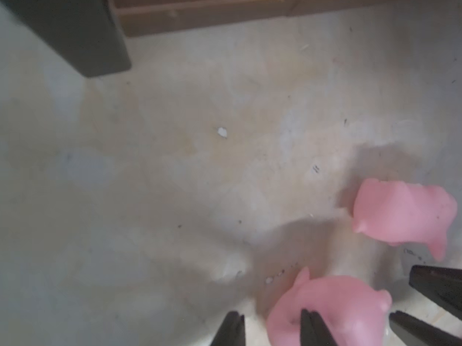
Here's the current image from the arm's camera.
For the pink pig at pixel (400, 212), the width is 2.6 cm.
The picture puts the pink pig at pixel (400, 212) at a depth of 10.0 cm.
